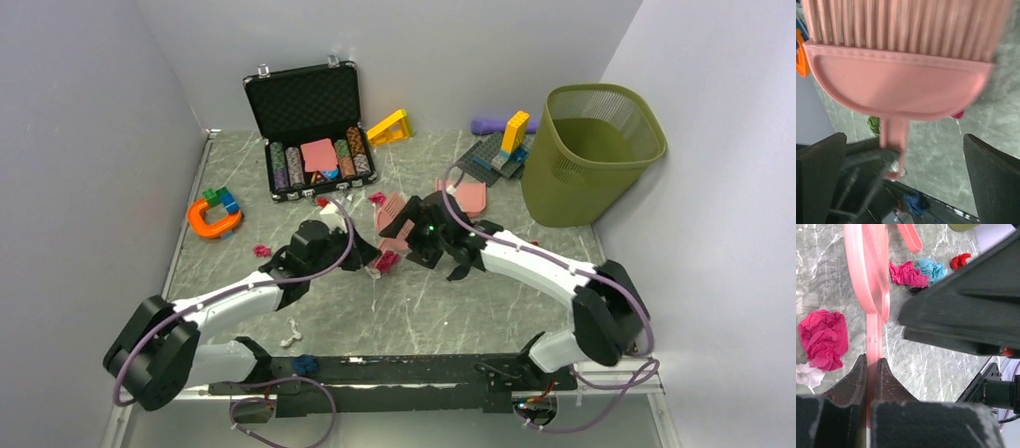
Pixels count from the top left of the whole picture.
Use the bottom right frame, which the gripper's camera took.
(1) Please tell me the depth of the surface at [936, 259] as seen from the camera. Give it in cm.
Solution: 44.1
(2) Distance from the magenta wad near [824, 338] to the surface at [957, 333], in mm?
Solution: 139
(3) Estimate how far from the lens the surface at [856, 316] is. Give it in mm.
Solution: 275
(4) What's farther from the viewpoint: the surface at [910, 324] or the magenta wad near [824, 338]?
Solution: magenta wad near [824, 338]
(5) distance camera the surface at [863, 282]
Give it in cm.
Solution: 11.3
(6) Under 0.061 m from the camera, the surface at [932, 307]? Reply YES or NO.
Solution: NO
